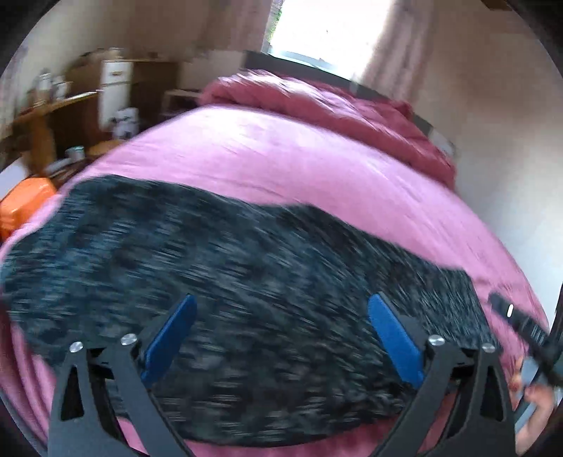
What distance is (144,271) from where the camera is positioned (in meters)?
0.160

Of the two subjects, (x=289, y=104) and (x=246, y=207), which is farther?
(x=289, y=104)

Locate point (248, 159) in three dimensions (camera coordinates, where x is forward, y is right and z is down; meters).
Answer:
(0.410, -0.066, -0.152)

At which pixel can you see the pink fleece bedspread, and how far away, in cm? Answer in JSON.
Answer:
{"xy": [282, 162], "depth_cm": 44.3}

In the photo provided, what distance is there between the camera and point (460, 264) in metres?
0.355

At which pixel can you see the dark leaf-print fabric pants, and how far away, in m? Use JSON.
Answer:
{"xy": [246, 281], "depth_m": 0.189}

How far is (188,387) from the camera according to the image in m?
0.108

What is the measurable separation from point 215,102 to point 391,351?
1184 mm

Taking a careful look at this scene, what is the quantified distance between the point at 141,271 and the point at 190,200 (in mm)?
109

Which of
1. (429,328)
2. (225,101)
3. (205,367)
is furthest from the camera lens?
(225,101)

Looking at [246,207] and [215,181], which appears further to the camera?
[215,181]

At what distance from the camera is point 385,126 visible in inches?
49.76

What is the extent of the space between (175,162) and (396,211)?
0.464 meters

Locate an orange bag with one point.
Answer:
(25, 204)

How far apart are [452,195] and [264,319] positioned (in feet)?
4.306

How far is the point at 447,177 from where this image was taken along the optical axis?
1140mm

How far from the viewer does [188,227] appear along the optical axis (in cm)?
21.1

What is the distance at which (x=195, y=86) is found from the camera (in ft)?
4.688

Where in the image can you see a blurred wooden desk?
[53, 116]

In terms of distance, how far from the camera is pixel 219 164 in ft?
1.197

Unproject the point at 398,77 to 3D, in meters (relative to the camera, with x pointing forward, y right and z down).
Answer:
(1.391, 1.095, -1.484)
